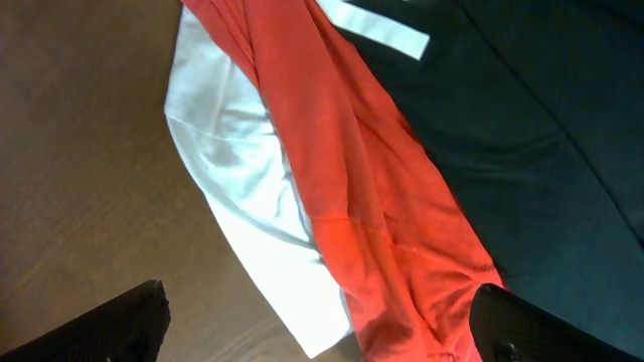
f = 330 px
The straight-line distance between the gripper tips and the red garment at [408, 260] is 15 centimetres.
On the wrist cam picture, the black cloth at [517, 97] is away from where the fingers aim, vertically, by 3 centimetres up.
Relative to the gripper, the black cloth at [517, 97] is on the right.
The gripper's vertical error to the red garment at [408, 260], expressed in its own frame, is 7 centimetres down.
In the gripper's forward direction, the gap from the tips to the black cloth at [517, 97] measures 13 centimetres.
